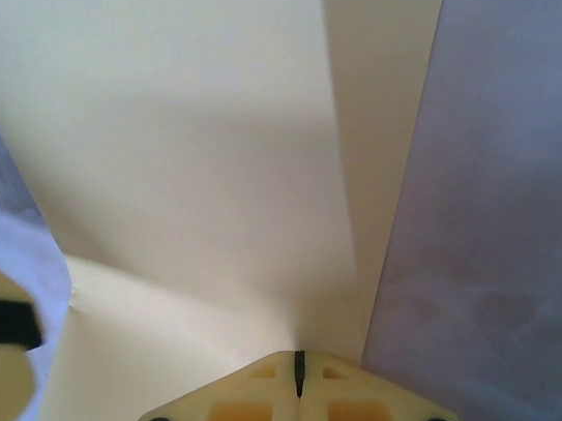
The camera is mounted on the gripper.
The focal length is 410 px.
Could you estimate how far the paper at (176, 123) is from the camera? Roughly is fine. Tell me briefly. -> I'd estimate 4 in.
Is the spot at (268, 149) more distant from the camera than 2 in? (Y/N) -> Y
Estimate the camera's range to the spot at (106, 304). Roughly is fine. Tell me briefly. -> I'd say 5 in.
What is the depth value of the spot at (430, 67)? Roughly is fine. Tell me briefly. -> Estimated at 3 in.
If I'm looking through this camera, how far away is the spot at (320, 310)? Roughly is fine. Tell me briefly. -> That's 3 in.
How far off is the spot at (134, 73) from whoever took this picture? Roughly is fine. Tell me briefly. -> 4 in from the camera.
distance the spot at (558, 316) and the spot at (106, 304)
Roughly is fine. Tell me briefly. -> They're about 5 in apart.
